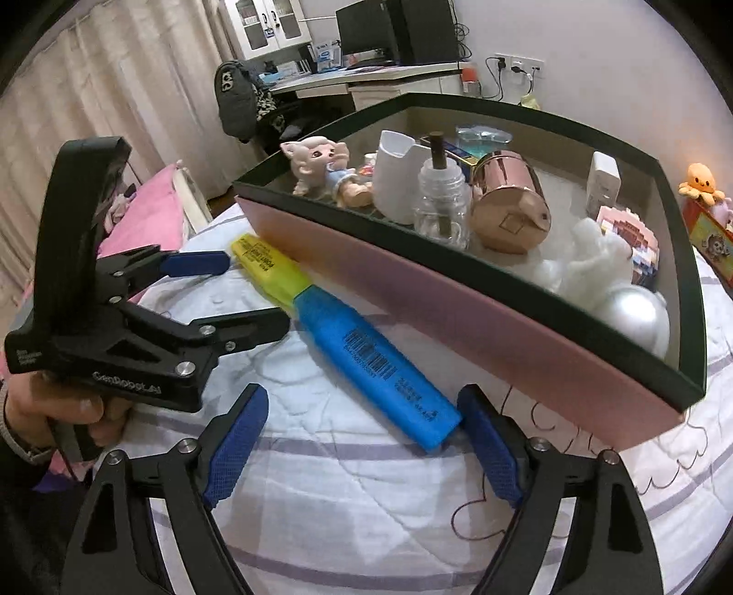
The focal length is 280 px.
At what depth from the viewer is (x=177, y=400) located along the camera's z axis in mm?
86

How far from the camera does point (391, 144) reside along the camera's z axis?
0.165 m

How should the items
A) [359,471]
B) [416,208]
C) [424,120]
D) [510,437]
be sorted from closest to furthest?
[510,437]
[359,471]
[416,208]
[424,120]

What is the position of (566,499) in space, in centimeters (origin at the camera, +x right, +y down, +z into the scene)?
(8.5, 7.6, 7.3)

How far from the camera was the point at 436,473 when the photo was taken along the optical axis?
9.8 cm

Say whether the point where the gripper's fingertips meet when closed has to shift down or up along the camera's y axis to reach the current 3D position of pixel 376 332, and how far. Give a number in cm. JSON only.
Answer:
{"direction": "up", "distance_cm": 2.8}

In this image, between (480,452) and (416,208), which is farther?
(416,208)

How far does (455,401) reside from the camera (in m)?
0.114

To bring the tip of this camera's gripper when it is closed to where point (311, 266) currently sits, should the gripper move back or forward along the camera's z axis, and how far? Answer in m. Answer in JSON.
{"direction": "forward", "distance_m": 0.048}

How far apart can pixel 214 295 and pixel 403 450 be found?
6.60 inches

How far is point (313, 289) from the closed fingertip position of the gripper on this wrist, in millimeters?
63

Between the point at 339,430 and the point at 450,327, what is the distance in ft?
0.215

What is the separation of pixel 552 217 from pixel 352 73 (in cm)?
138.0

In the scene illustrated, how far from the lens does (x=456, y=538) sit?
0.079 meters

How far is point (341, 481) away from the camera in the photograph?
0.339 ft

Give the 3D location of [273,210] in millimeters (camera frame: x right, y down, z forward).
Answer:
(-52, -61, 154)

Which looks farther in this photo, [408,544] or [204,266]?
[204,266]

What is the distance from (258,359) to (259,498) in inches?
2.96

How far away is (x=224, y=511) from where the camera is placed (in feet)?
0.325

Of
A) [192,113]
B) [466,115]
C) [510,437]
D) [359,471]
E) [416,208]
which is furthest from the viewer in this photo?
[192,113]

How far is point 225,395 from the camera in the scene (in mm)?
139

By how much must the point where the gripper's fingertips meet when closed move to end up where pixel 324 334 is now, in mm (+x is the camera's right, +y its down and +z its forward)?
(-19, -26, 5)

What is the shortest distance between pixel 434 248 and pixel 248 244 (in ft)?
0.520

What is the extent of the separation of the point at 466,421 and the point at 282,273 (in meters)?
0.132

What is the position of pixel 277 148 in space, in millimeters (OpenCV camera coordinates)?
(-558, -1111, 1600)

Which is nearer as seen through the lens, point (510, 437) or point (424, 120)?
point (510, 437)

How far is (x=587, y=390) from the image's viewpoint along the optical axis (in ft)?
0.236
